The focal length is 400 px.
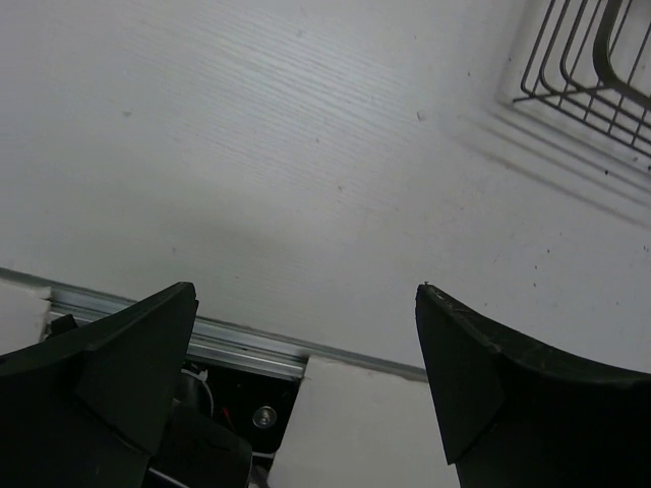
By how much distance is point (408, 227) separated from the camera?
350mm

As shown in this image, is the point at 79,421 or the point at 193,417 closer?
the point at 79,421

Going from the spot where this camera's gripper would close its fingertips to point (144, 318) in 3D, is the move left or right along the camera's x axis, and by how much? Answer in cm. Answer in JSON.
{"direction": "left", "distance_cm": 4.0}

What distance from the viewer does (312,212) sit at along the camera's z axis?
32.9cm

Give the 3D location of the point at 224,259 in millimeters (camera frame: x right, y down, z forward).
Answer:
(-75, 9, 319)

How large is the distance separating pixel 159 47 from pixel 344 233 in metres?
0.197

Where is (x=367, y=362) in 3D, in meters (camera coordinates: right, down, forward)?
(0.046, 0.105, 0.364)

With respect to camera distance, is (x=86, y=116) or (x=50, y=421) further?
(x=86, y=116)

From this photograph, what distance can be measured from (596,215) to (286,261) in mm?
313

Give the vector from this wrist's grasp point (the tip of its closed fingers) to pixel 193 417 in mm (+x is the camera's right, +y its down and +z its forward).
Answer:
(-64, 78, 71)

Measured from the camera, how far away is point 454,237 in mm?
362

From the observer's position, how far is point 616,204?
397 millimetres

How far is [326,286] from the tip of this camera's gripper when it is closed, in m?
0.193

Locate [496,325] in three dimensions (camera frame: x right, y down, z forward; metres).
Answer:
(0.045, 0.020, 0.100)

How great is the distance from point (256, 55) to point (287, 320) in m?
0.212

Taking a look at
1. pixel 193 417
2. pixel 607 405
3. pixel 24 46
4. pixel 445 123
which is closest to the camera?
pixel 607 405

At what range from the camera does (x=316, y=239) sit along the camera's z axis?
333 mm

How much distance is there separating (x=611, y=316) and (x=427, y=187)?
0.259m

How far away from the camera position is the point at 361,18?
0.313 metres

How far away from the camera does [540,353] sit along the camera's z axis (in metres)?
0.083

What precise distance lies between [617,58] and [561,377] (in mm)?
438

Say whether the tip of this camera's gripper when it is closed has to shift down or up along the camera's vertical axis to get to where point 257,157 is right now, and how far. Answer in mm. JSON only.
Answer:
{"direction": "up", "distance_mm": 88}

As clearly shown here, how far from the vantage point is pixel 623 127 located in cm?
37.8

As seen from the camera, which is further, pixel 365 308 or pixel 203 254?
pixel 365 308

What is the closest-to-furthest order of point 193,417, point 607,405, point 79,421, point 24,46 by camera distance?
point 607,405 → point 79,421 → point 193,417 → point 24,46

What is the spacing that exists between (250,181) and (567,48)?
0.857 ft

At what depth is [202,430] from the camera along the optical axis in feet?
0.711
